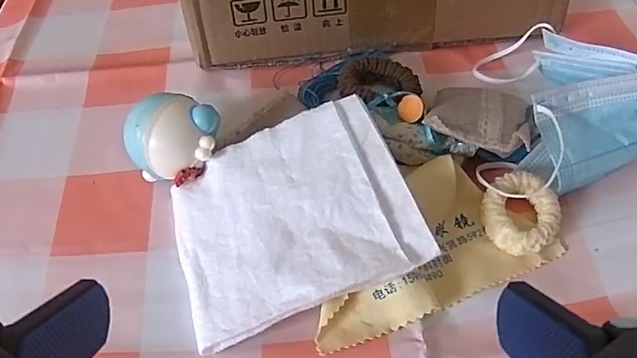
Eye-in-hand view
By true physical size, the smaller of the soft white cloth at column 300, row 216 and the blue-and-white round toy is the blue-and-white round toy.
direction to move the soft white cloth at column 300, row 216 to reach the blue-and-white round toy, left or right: left
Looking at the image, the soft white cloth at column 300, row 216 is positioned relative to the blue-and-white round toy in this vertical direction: down.
